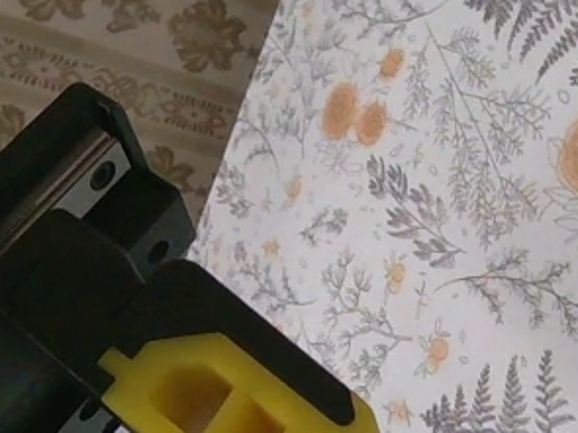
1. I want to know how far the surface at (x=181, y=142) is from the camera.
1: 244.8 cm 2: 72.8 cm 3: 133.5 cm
2
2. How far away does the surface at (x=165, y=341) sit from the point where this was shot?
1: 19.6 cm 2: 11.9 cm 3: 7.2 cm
2
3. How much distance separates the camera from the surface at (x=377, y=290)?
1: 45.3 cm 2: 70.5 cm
1
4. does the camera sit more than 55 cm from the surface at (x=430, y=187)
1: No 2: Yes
1
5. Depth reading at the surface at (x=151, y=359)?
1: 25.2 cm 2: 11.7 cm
2
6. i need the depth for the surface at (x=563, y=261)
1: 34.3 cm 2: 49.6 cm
1
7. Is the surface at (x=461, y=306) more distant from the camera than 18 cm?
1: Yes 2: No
1
